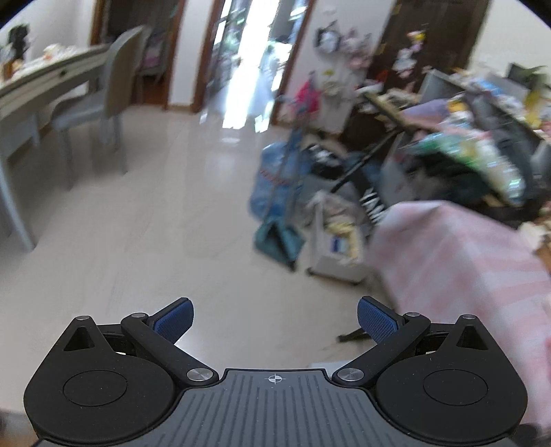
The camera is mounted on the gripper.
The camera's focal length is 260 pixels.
Prompt: What is the depth value of the surface at column 227, row 173? (in m)
Response: about 1.52 m

Prompt: Less than 0.6 m from the camera: is that where the surface at column 75, row 163 is?
Response: no

Prompt: Estimate the camera's range to the surface at column 257, row 116. (in m)
Response: about 2.42 m

